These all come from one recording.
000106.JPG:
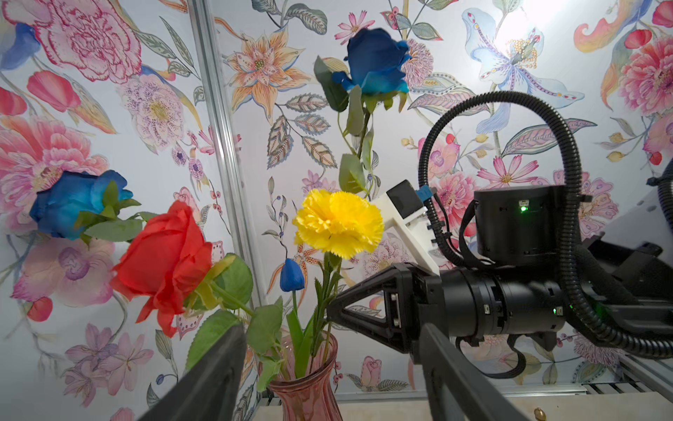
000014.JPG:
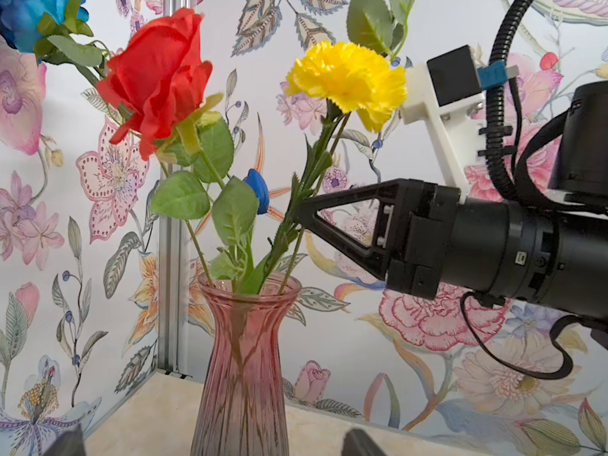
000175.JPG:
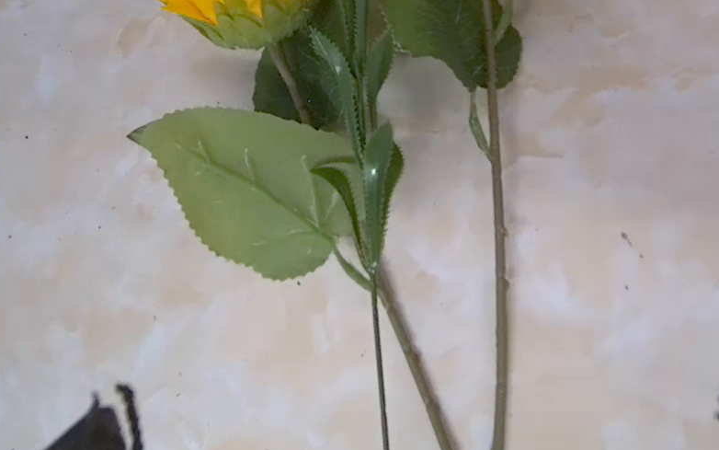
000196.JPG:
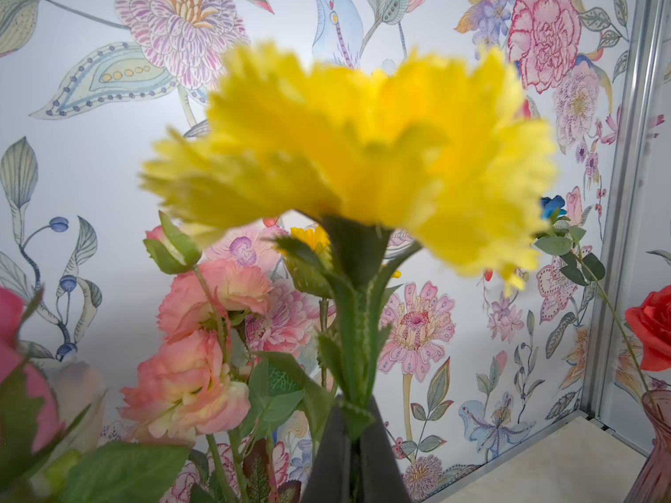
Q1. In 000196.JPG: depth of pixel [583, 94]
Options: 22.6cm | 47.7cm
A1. 47.7cm

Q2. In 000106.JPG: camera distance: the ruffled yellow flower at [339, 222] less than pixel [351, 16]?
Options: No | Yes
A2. Yes

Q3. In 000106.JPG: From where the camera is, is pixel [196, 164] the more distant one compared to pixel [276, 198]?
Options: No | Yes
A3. No

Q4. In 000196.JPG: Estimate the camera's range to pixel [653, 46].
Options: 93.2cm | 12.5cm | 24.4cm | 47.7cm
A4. 47.7cm

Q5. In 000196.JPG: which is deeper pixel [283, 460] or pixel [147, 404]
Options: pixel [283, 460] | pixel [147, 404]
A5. pixel [283, 460]

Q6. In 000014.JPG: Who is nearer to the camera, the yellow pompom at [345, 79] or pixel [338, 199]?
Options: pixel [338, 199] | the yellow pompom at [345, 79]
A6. the yellow pompom at [345, 79]

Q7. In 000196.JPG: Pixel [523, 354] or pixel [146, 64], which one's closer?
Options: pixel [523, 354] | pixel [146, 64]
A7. pixel [146, 64]

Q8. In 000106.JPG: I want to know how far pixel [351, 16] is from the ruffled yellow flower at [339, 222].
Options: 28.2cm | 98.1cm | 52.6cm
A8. 52.6cm

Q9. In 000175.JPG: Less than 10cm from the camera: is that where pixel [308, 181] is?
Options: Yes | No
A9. No

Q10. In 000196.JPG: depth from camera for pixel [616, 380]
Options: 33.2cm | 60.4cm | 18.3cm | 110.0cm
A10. 60.4cm

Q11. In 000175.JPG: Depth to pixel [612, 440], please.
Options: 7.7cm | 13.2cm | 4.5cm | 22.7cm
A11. 22.7cm

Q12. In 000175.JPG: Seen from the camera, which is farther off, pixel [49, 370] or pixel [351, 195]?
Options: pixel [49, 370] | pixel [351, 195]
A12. pixel [49, 370]

